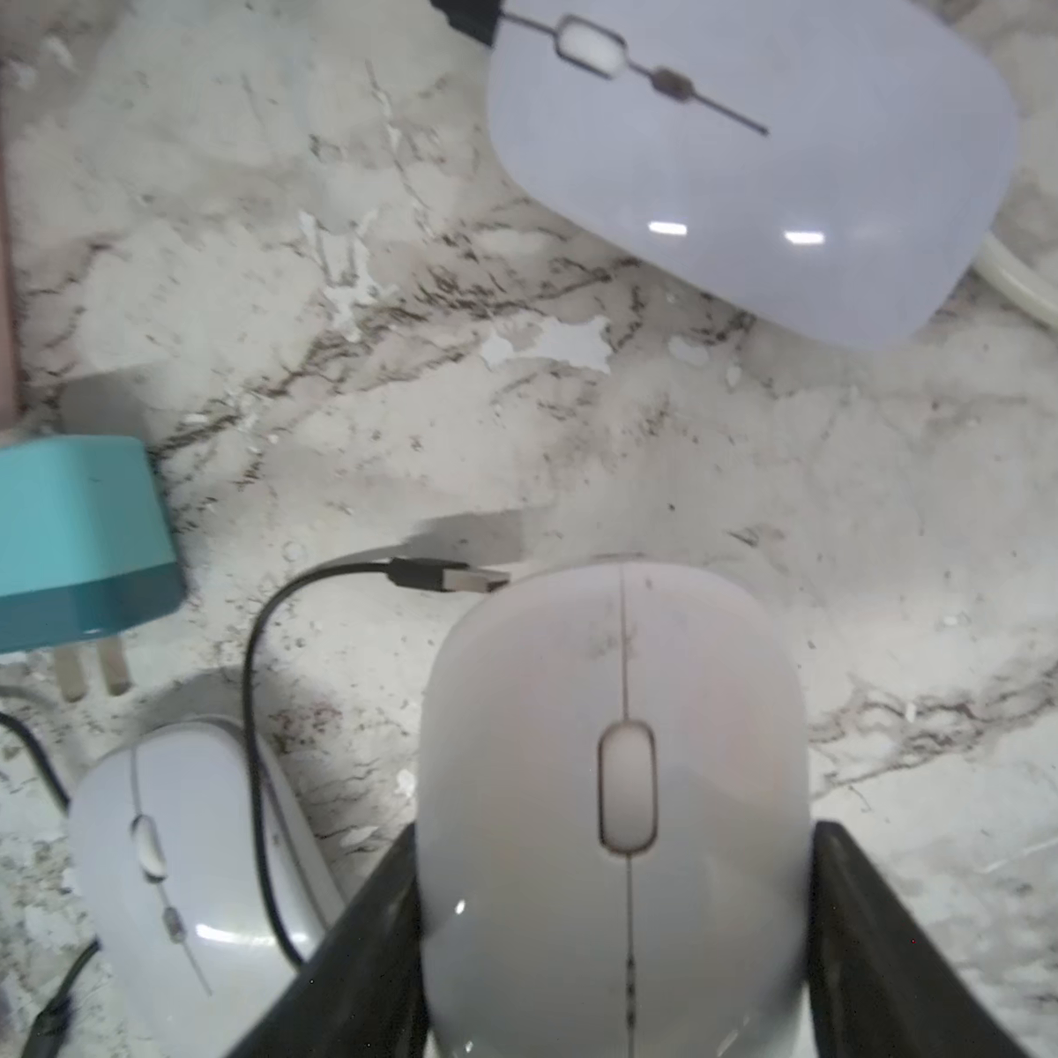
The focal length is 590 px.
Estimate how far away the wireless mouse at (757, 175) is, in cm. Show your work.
True span ≈ 10.0 cm
Edges: (510, 175), (1009, 175)
Span in pixels = 1009 − 510 = 499 px
Distance from the camera = focal length × true span / span in pixels = 590 × 10.0 / 499 = 11.8 cm
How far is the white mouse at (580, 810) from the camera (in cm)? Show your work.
True span ≈ 5.0 cm
Edges: (418, 810), (808, 810)
Span in pixels = 808 − 418 = 390 px
Distance from the camera = focal length × true span / span in pixels = 590 × 5.0 / 390 = 7.6 cm
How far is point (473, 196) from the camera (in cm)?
14.4
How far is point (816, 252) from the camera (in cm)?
12.2
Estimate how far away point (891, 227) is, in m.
0.119
